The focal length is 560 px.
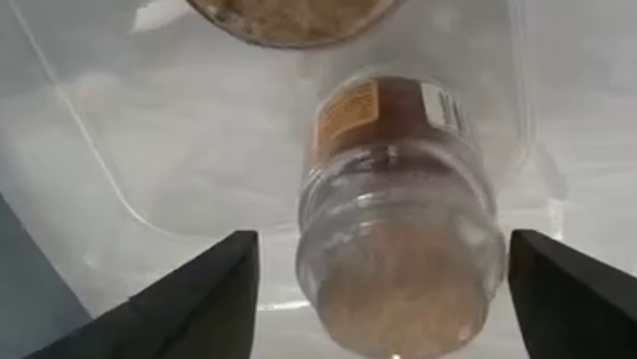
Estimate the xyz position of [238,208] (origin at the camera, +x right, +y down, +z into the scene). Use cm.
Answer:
(-2.6, 0.9, 18.6)

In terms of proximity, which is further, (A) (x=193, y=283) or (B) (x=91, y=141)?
(B) (x=91, y=141)

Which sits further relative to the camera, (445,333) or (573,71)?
(573,71)

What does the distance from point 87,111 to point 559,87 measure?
0.135 m

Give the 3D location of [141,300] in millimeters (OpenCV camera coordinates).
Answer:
(-24, 16, 77)

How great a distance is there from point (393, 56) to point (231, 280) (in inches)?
3.31

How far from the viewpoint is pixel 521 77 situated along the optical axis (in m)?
0.148

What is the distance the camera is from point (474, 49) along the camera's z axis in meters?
0.145

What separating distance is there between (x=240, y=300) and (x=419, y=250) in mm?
31

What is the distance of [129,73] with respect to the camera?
0.158 m

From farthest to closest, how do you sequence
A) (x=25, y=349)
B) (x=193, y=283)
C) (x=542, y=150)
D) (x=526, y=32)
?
1. (x=25, y=349)
2. (x=542, y=150)
3. (x=526, y=32)
4. (x=193, y=283)

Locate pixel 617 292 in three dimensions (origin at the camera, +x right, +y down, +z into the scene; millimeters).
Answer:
(41, 16, 77)

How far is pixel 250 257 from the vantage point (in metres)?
0.099

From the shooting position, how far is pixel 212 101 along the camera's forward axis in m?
0.162

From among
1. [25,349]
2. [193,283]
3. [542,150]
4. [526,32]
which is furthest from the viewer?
[25,349]

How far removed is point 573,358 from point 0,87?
0.163m

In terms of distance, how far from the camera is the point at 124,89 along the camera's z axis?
0.162m

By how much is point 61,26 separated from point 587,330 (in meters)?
0.144

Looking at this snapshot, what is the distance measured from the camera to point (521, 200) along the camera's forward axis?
174mm

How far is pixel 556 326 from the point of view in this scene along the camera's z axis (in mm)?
87

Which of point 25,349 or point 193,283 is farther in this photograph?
point 25,349

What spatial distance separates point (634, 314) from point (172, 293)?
2.38 inches

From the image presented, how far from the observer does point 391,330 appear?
0.101 m
